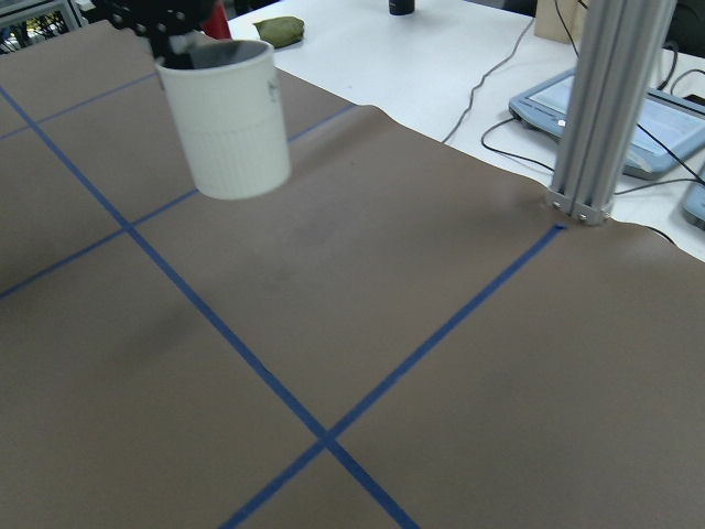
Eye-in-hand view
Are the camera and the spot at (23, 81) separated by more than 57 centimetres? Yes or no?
yes

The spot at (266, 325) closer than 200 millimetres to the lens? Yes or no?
no

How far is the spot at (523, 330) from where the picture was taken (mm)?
485 millimetres

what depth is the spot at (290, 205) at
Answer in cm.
65.6 centimetres

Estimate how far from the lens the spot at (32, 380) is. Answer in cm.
49.9 centimetres

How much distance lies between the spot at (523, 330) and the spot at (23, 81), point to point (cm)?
108.3 centimetres

